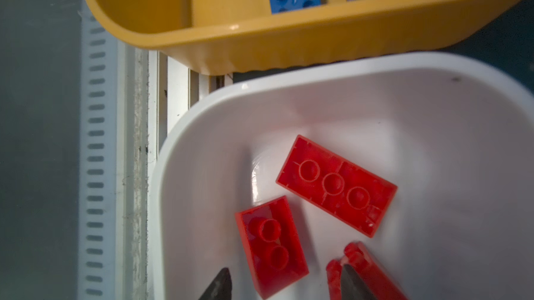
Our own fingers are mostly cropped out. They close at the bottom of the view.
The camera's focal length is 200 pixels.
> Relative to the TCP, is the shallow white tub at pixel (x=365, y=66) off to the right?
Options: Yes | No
Yes
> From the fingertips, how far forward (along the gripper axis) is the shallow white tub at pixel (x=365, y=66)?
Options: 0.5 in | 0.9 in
0.9 in
